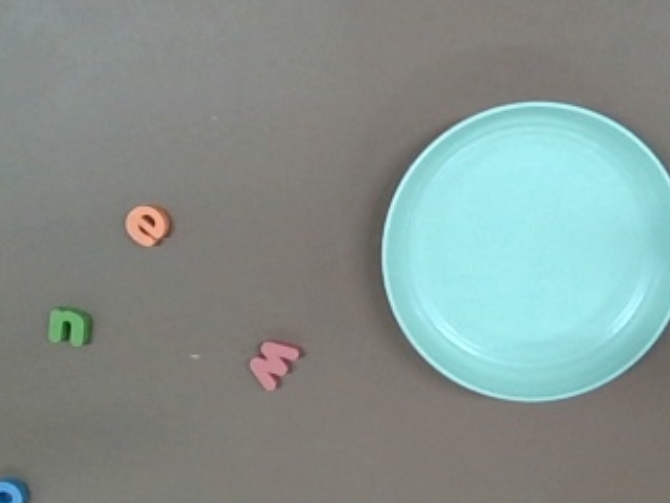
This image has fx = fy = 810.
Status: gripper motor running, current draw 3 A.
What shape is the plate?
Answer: The plate is round.
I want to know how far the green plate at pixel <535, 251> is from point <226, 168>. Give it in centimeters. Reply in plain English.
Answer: About 21 centimeters.
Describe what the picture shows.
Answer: A turquoise plate sits on a grey-brown surface with a few small colourful toy letters scattered to its left.
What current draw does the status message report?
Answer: 3 A
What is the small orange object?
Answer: It is a toy letter that looks like an e.
